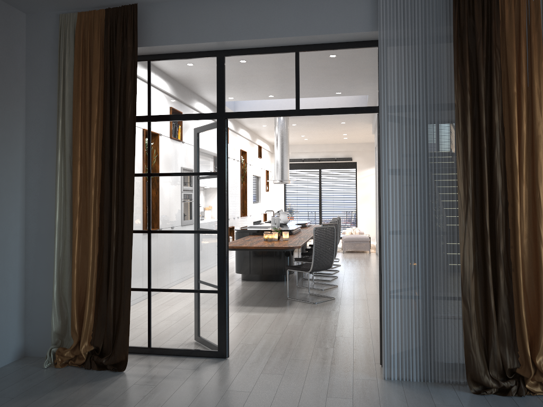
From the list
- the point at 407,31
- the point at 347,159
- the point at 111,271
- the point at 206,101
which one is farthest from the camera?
the point at 347,159

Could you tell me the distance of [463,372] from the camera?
11.4 ft

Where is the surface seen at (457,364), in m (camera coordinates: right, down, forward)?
(1.39, 1.29, 3.50)

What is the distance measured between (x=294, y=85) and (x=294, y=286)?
424 centimetres

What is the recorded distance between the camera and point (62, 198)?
4.08m

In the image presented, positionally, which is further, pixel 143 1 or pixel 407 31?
pixel 143 1

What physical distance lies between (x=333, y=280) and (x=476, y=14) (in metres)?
5.39

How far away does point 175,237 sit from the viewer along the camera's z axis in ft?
13.8

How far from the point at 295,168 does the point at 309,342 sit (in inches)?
491

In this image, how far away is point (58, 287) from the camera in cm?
403

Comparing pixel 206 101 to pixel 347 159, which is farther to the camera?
pixel 347 159

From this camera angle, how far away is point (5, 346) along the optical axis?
3.97 meters

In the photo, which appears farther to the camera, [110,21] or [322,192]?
[322,192]

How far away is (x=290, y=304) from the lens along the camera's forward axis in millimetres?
6204

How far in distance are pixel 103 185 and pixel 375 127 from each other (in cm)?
826

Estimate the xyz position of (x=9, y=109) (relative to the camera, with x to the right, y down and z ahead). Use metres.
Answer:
(-2.25, -0.70, 4.04)

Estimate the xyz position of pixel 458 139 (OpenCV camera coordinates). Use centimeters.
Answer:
(136, -38, 342)

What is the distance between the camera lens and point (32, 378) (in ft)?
12.0

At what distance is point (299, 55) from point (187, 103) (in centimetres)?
108

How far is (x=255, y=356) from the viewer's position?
4127 millimetres

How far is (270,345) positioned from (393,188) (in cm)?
194

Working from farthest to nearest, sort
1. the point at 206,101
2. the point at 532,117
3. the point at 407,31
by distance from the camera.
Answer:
the point at 206,101 → the point at 407,31 → the point at 532,117

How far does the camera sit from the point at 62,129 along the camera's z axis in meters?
4.11
